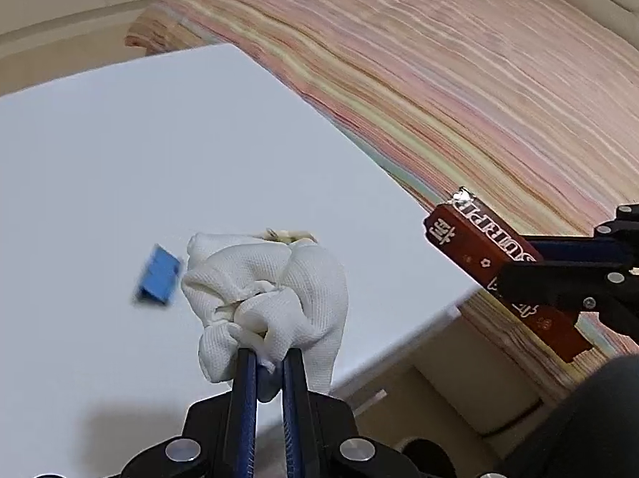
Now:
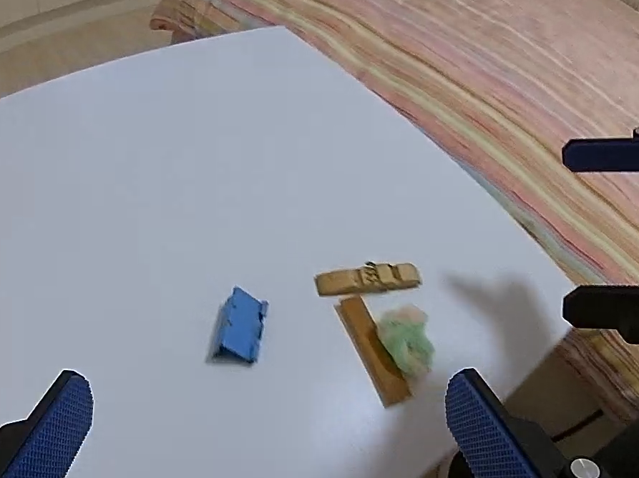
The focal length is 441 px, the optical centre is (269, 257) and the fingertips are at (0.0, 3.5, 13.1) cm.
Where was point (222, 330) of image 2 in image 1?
[144, 278]
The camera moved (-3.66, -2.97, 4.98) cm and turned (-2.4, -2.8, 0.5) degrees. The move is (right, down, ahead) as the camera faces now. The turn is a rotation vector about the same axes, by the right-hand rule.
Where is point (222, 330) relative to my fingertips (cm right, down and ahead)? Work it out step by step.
Same point in image 1: (144, 278)
Lens distortion: small
With the camera's turn undone = (144, 278) rotated by (2.4, 2.8, -0.5) degrees = (167, 260)
Shift in y = 260 - 330 = -70 px
Pixels from centre = 260 - 257 = 3 px
Depth = (focal length * move down - pixels from centre * move ahead) / shift = (441 * (-2.97) - 3 * 4.98) / (-70) = (-1309.77 - 14.94) / (-70) = -1324.71 / (-70) = 18.9 cm
Right of the camera = (x - centre x) * depth / focal length = (222 - 269) * 18.9 / 441 = -2.0 cm
Down from the camera = (y - centre y) * depth / focal length = (330 - 257) * 18.9 / 441 = 3.1 cm
From the fingertips = (right, down, depth) - fingertips = (-2.0, 3.1, 18.9) - (0.0, 3.5, 13.1) = (-2.0, -0.4, 5.8) cm
Between the fingers? no
